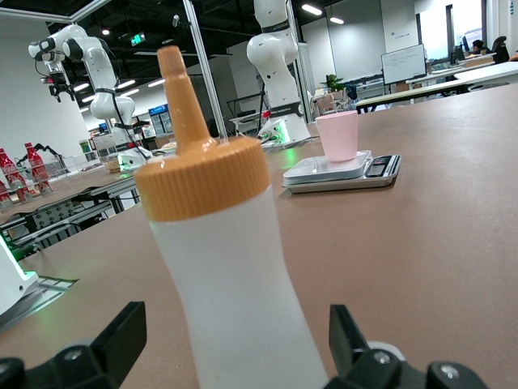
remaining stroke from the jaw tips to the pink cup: 400mm
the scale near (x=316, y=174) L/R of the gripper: right
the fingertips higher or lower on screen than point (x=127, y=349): higher
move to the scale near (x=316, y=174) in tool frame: 110mm right, then 52mm up, then 388mm forward
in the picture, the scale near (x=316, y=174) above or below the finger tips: above
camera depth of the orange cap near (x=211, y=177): 103mm
